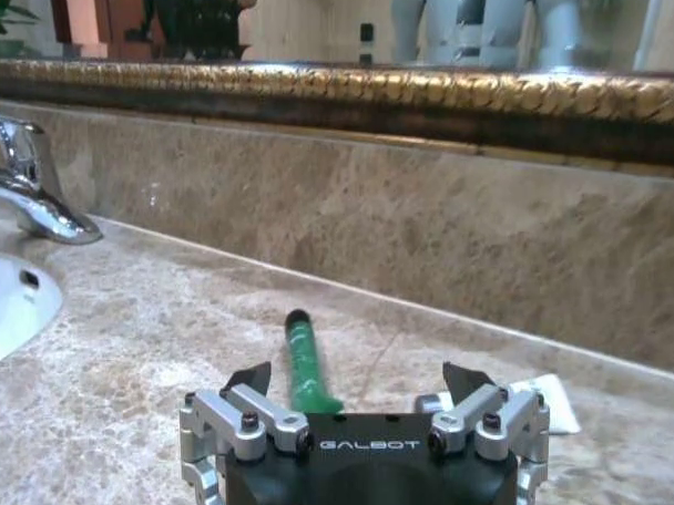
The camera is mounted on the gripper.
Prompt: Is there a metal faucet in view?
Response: Yes, a shiny metal faucet is in view on the left.

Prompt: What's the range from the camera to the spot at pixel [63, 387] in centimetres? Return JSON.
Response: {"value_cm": 26.2}

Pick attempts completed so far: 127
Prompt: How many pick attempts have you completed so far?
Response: I have completed 127 pick attempts so far.

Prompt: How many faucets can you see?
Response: I can see one faucet.

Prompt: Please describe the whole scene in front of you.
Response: I am looking at a mottled beige stone counter with part of a white sink and a chrome faucet on the left. A green item with a black end and a white tube-like item lie on the counter near my gripper. Behind them is a brown stone backsplash, with an ornate gold-and-dark frame above it and what looks like a mirror.

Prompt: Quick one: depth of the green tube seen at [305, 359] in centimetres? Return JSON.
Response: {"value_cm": 26.0}

